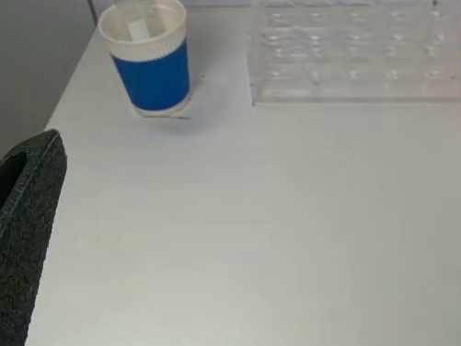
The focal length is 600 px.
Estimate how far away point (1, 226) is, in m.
0.09
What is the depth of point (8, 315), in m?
0.09
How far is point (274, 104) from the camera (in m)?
0.58
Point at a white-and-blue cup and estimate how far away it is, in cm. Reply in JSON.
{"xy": [148, 59], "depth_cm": 52.2}
